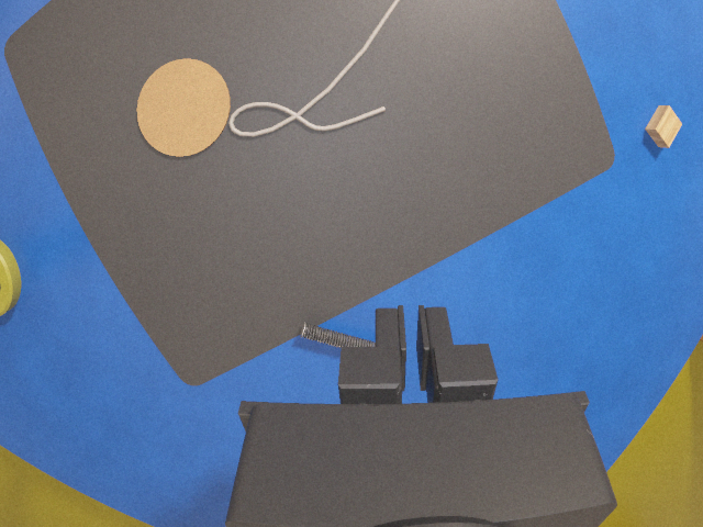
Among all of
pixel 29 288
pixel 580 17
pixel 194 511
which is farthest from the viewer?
pixel 194 511

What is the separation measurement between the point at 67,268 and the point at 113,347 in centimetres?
9.7

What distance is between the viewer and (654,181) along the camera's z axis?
41.3 cm

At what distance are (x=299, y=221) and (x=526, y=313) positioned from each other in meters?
0.26

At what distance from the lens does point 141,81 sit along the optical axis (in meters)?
0.34

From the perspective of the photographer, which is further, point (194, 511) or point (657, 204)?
point (194, 511)

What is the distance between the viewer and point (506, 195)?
0.40 meters

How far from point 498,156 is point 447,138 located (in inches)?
2.15

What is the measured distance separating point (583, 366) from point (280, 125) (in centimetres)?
44.7

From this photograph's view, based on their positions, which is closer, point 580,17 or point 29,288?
point 580,17

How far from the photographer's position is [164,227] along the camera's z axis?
379mm

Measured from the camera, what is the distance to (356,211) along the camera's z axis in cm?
39.3

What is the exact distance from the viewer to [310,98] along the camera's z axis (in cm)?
36.1

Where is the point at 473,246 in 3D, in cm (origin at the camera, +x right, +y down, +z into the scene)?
(12.2, -1.7, 41.3)

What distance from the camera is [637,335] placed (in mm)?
470

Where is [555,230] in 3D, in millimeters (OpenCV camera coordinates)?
(215, -36, 417)

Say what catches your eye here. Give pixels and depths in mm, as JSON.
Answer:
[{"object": "block", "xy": [664, 126], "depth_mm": 376}, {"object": "coaster", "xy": [183, 108], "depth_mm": 348}, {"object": "bolt", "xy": [333, 337], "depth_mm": 406}]

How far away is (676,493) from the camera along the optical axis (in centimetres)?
166.5
